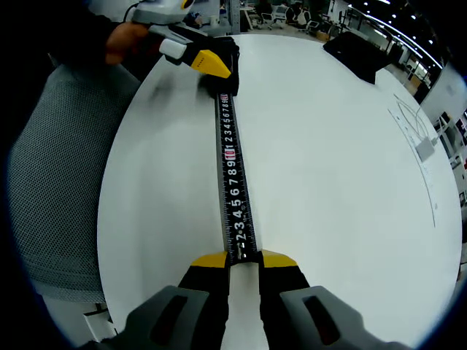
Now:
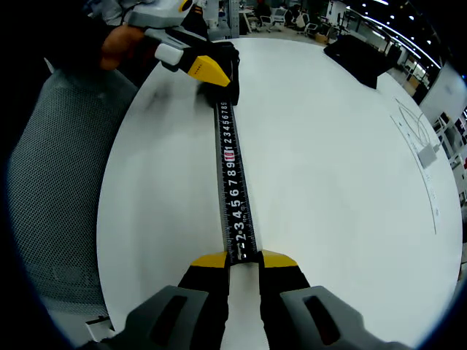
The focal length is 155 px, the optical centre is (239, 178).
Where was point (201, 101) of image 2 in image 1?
[202, 93]
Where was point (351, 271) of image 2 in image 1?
[349, 261]
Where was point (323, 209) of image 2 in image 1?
[320, 197]
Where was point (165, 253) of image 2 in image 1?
[164, 238]
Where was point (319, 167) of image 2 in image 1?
[316, 157]
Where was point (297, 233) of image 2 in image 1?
[294, 220]
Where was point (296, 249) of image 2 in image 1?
[294, 236]
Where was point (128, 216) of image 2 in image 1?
[129, 203]
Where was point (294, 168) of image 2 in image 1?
[292, 157]
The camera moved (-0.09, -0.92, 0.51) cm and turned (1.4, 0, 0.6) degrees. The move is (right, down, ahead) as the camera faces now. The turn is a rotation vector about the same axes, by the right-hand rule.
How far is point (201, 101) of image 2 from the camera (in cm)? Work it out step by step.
Same point in image 1: (202, 93)
Lens distortion: too large to triangulate
Estimated depth: about 21.2 cm
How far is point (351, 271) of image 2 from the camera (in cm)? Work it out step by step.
Same point in image 1: (349, 261)
Lens distortion: too large to triangulate
Estimated depth: about 10.9 cm
